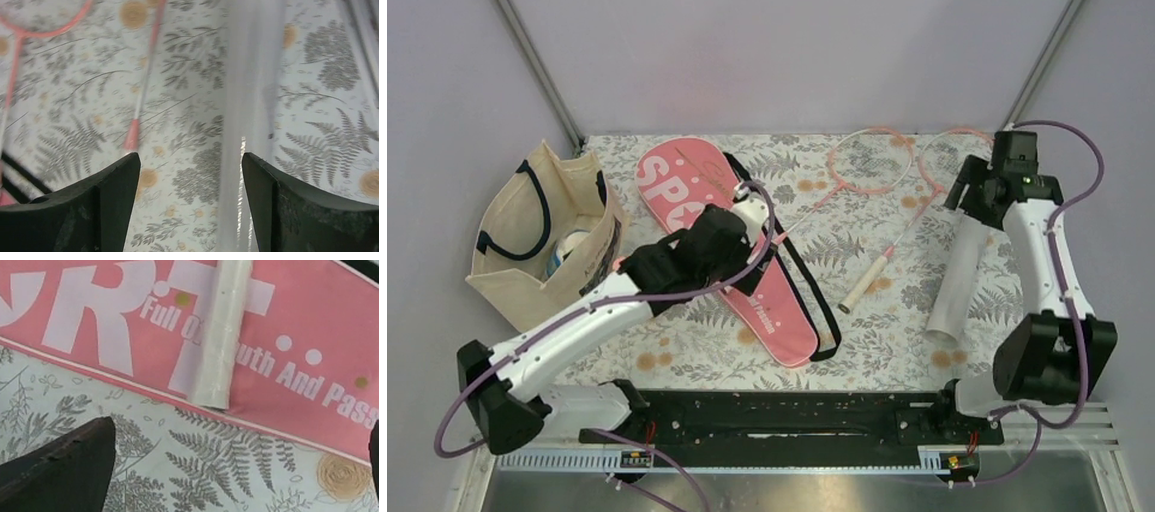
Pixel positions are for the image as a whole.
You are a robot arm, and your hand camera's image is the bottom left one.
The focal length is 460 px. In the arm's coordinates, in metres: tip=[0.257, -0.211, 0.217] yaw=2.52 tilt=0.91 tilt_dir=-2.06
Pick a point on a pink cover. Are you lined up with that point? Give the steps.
Pink cover: pixel (360, 365)
Spot straight below the gripper: (283, 403)
Gap right in the image ≈ 0.054 m
Gap up in the image ≈ 0.029 m
Image right, in the arm's axes = (cos(yaw), sin(yaw)) = (cos(2.52), sin(2.52)) = (-0.813, 0.582)
Image up, in the arm's axes = (-sin(yaw), cos(yaw)) = (-0.582, -0.813)
Move = gap right * image right + gap up * image up = 0.054 * (-0.813, 0.582) + 0.029 * (-0.582, -0.813) = (-0.061, 0.008) m
Target = tip + move = (0.257, -0.211) + (-0.061, 0.008) = (0.196, -0.203) m
Distance to move = sqrt((-0.061)^2 + 0.008^2) = 0.062 m
Lined up (within 0.02 m)? 0.062 >= 0.02, so no
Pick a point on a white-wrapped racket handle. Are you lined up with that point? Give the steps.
White-wrapped racket handle: pixel (226, 294)
Spot straight below the gripper: (283, 403)
Gap right in the image ≈ -0.040 m
Gap up in the image ≈ 0.078 m
Image right, in the arm's axes = (cos(yaw), sin(yaw)) = (cos(2.52), sin(2.52)) = (-0.813, 0.582)
Image up, in the arm's axes = (-sin(yaw), cos(yaw)) = (-0.582, -0.813)
Move = gap right * image right + gap up * image up = -0.040 * (-0.813, 0.582) + 0.078 * (-0.582, -0.813) = (-0.013, -0.087) m
Target = tip + move = (0.257, -0.211) + (-0.013, -0.087) = (0.244, -0.298) m
Distance to move = sqrt((-0.013)^2 + (-0.087)^2) = 0.088 m
Lined up (within 0.02 m)? 0.088 >= 0.02, so no
